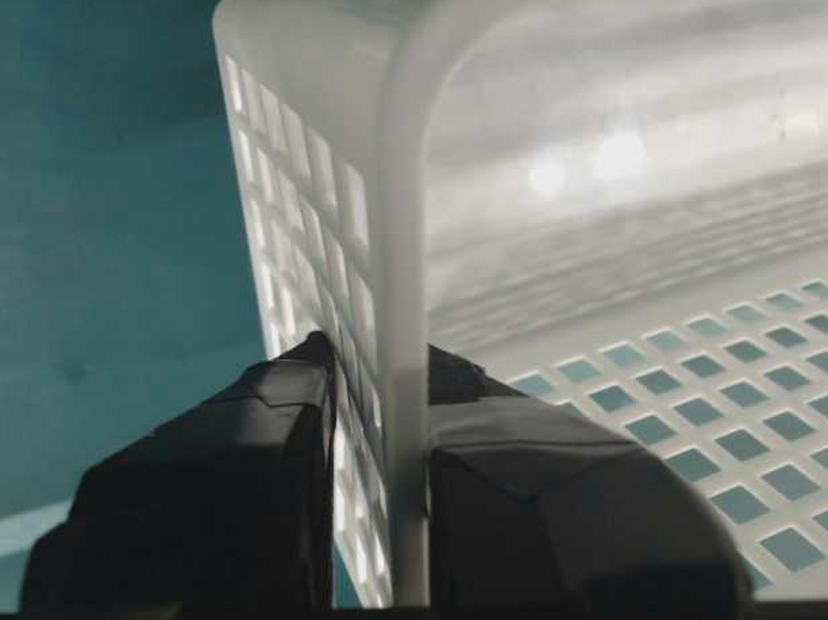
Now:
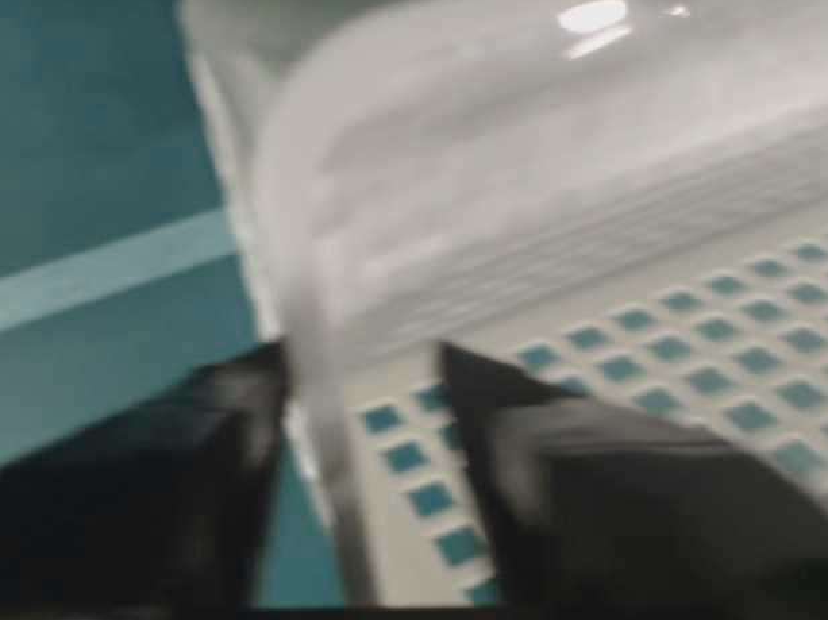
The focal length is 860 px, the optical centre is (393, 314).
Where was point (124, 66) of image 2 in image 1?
[210, 335]
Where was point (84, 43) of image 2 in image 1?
[184, 320]
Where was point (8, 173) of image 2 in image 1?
[113, 409]
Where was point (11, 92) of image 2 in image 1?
[126, 353]
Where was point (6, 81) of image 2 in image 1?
[123, 345]
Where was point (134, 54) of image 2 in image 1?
[219, 327]
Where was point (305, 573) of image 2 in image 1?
out of view
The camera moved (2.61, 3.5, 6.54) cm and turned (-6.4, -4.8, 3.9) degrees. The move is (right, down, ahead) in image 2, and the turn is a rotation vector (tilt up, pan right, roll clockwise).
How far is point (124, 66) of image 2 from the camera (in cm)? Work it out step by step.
Same point in image 1: (210, 335)
Lens distortion: small
Corrected for the turn = (210, 335) rotated by (6.4, 4.8, -3.9) degrees = (282, 249)
Disparity in y = 249 - 66 = 183 px
Pixels from centre = 249 - 314 = -65 px
Depth = (focal length * move down - pixels from centre * move ahead) / disparity = (860 * 3.5 - (-65) * 6.54) / 183 = (3010 - (-425.1)) / 183 = 3435.1 / 183 = 18.8 cm
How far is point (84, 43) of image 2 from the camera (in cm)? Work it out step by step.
Same point in image 1: (184, 320)
Lens distortion: small
Corrected for the turn = (184, 320) rotated by (6.4, 4.8, -3.9) degrees = (256, 236)
Disparity in y = 236 - 43 = 193 px
Pixels from centre = 236 - 314 = -78 px
Depth = (focal length * move down - pixels from centre * move ahead) / disparity = (860 * 3.5 - (-78) * 6.54) / 193 = (3010 - (-510.12)) / 193 = 3520.12 / 193 = 18.2 cm
